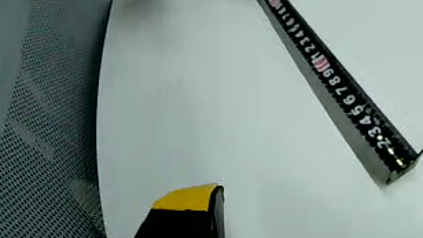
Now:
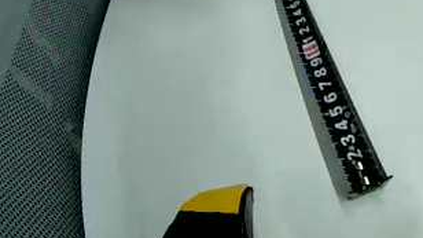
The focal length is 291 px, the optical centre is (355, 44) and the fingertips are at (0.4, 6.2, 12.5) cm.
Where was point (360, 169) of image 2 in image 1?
[392, 154]
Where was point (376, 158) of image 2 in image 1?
[404, 141]
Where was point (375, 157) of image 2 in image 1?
[403, 140]
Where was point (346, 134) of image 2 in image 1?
[372, 127]
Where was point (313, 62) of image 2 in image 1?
[326, 73]
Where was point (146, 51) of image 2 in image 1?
[148, 87]
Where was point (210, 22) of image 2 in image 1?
[210, 55]
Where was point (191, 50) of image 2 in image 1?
[199, 80]
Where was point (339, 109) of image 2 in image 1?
[360, 108]
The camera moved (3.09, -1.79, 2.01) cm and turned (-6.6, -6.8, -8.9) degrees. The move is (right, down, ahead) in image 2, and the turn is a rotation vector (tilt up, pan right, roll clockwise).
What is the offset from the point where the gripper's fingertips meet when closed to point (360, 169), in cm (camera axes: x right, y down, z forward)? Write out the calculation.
Match in image 1: (392, 154)
Lens distortion: small
Corrected for the turn = (392, 154) rotated by (6.6, 6.8, 8.9) degrees = (411, 126)
Shift in x = 411 − 360 = 51 px
Pixels from centre = 411 − 355 = 56 px
Depth = (focal length × move right − pixels from centre × move ahead) / shift = (291 × 3.09 − 56 × 2.01) / 51 = (899.19 − 112.56) / 51 = 786.63 / 51 = 15.4 cm
Right of the camera ≈ 0.3 cm
Down from the camera ≈ 7.1 cm
Offset = (right, down, depth) − fingertips = (0.3, 7.1, 15.4) − (0.4, 6.2, 12.5) = (-0.1, 0.9, 2.9) cm
Would the fingertips close on that exact spot? no
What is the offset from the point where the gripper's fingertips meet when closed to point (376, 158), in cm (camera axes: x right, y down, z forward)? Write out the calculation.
Match in image 1: (404, 141)
Lens distortion: small
Corrected for the turn = (404, 141) rotated by (6.6, 6.8, 8.9) degrees = (425, 116)
Shift in x = 425 − 376 = 49 px
Pixels from centre = 425 − 355 = 70 px
Depth = (focal length × move right − pixels from centre × move ahead) / shift = (291 × 3.09 − 70 × 2.01) / 49 = (899.19 − 140.7) / 49 = 758.49 / 49 = 15.5 cm
Right of the camera ≈ 1.2 cm
Down from the camera ≈ 6.4 cm
Offset = (right, down, depth) − fingertips = (1.2, 6.4, 15.5) − (0.4, 6.2, 12.5) = (0.8, 0.2, 3.0) cm
Would the fingertips close on that exact spot? no
